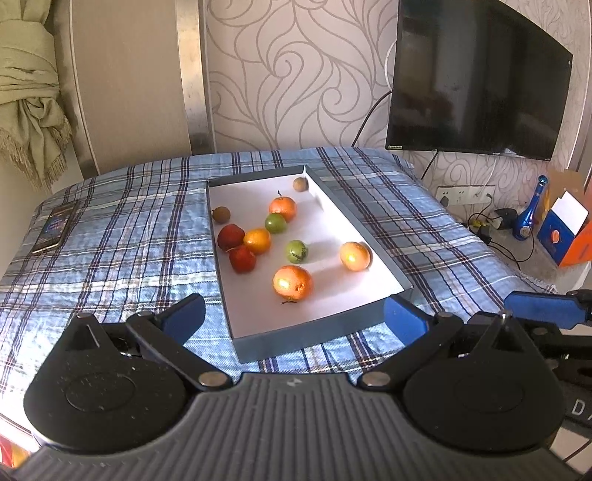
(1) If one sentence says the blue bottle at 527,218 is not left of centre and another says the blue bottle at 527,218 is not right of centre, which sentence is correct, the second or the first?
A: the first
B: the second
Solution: A
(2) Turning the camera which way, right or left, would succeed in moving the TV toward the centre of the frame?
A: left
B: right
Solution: B
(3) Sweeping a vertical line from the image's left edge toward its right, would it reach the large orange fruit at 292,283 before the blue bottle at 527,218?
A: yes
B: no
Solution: A
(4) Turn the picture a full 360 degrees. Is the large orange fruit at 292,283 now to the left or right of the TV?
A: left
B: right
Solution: A
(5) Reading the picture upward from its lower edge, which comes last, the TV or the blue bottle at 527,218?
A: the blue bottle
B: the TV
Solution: B
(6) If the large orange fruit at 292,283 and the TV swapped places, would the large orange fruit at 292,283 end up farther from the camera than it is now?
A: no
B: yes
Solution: B
